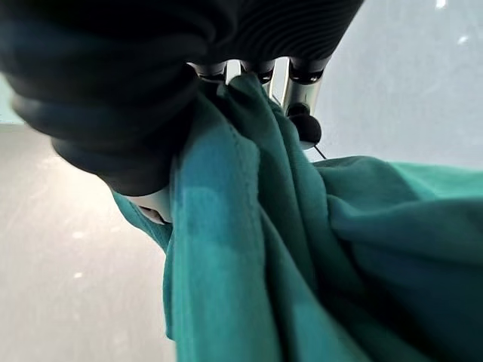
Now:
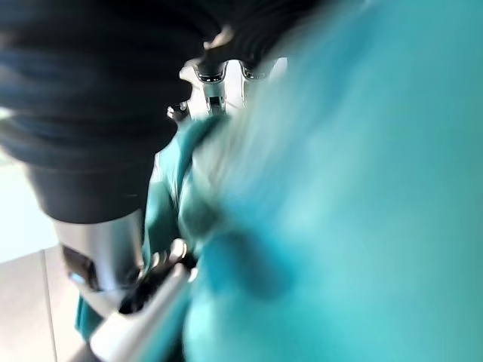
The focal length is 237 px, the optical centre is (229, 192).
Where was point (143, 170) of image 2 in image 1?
on the gripper
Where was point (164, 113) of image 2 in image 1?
on the gripper
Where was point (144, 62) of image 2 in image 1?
on the gripper
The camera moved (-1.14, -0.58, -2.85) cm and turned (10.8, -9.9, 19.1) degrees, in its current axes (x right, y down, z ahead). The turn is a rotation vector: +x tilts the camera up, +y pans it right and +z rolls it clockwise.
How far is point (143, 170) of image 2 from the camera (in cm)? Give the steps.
In image 1: it moves with the camera, so can't triangulate
Depth ≈ 6.3 cm
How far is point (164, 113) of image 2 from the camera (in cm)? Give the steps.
In image 1: it moves with the camera, so can't triangulate
Depth ≈ 5.9 cm
